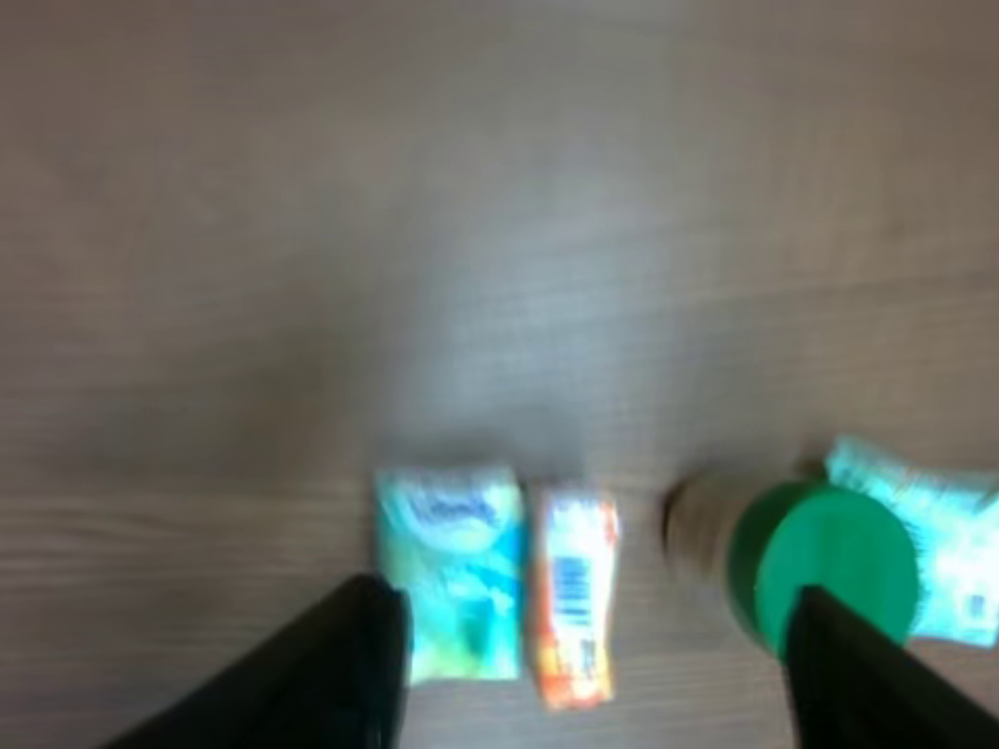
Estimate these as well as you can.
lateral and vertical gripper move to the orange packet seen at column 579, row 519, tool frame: 0.003 m left / 0.074 m down
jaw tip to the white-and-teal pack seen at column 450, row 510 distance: 0.153 m
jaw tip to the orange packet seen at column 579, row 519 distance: 0.138 m
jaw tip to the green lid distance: 0.149 m
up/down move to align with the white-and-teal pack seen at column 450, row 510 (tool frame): 0.076 m down
